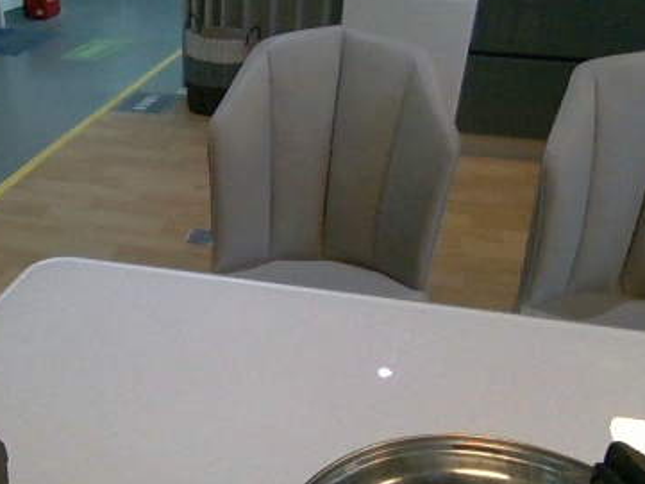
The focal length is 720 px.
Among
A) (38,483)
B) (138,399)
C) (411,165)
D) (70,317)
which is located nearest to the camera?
(38,483)

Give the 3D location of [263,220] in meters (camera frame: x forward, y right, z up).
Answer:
(1.481, -0.123, 0.043)

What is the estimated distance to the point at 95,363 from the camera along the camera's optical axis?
26.96 inches

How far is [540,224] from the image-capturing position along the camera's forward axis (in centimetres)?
138.9

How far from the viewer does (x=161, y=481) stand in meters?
0.547

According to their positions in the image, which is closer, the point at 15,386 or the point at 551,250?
the point at 15,386

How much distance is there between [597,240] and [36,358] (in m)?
1.098

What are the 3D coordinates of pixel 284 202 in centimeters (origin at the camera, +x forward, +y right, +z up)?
(147.9, -7.9, 7.9)

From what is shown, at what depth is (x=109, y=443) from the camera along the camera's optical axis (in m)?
0.581

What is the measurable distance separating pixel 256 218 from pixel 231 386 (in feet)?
2.705

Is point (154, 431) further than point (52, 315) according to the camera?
No

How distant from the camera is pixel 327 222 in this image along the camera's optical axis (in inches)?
59.50

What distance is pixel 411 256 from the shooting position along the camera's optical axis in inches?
56.32

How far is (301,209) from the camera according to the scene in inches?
58.61

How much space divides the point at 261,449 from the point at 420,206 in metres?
0.853

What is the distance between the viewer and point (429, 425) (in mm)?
645

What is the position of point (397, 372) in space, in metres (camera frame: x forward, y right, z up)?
(0.715, 0.074, -0.130)

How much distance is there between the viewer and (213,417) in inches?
24.75

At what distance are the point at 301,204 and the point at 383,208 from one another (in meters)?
0.167

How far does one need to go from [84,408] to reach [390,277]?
933 millimetres

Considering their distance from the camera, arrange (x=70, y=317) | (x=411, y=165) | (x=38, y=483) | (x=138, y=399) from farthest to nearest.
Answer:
(x=411, y=165) > (x=70, y=317) > (x=138, y=399) > (x=38, y=483)

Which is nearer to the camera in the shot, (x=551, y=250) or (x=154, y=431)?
(x=154, y=431)

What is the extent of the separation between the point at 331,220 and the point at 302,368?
0.820 metres
